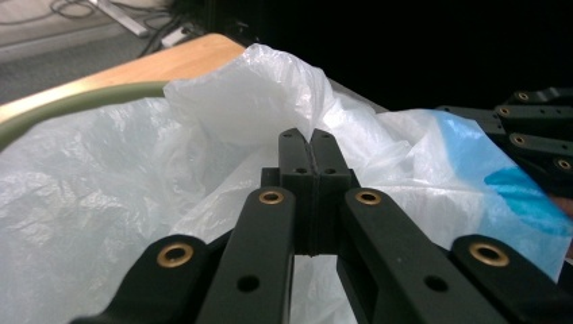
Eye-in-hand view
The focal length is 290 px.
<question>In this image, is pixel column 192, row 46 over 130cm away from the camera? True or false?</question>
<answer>false</answer>
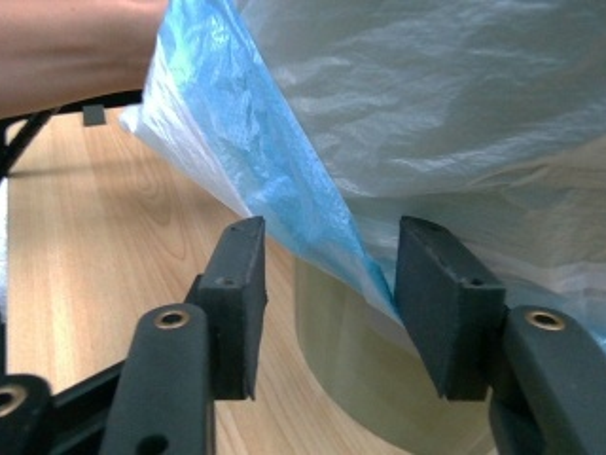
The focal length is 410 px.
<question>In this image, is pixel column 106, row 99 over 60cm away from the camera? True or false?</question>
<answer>false</answer>
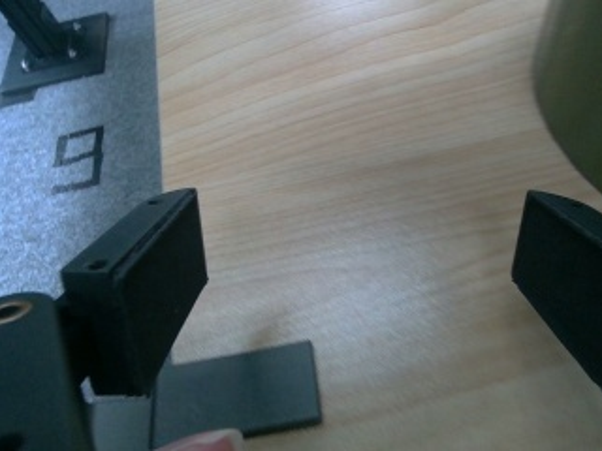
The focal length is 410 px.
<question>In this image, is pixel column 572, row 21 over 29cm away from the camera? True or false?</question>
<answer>false</answer>
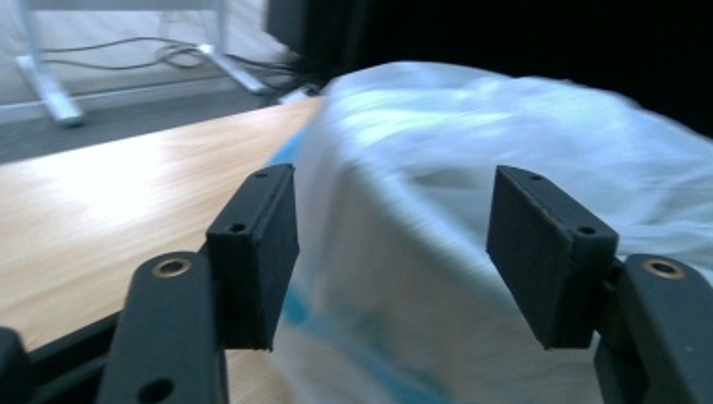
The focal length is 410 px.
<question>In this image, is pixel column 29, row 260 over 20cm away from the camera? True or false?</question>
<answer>true</answer>
